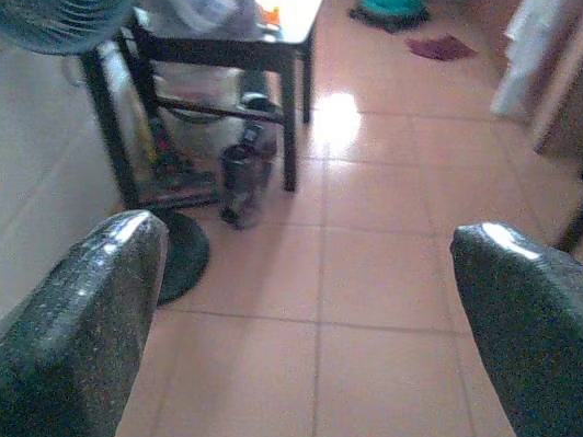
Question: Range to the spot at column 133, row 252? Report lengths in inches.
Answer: About 3.2 in.

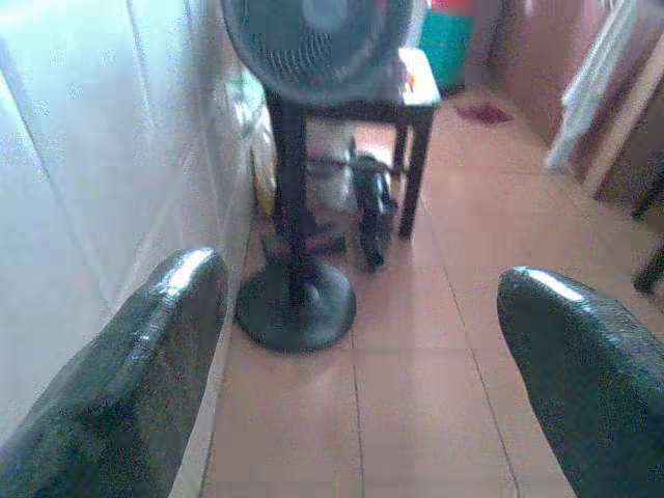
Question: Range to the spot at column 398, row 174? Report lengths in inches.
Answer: About 41.9 in.

